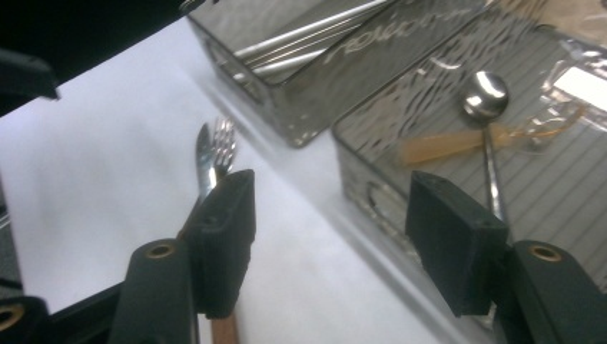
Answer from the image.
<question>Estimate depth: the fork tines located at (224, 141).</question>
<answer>approximately 28.3 centimetres</answer>
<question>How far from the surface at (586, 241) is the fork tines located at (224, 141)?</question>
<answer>approximately 27.4 centimetres</answer>
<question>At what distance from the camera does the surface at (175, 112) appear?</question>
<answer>approximately 31.5 centimetres</answer>
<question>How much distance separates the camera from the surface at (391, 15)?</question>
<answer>approximately 22.9 centimetres</answer>
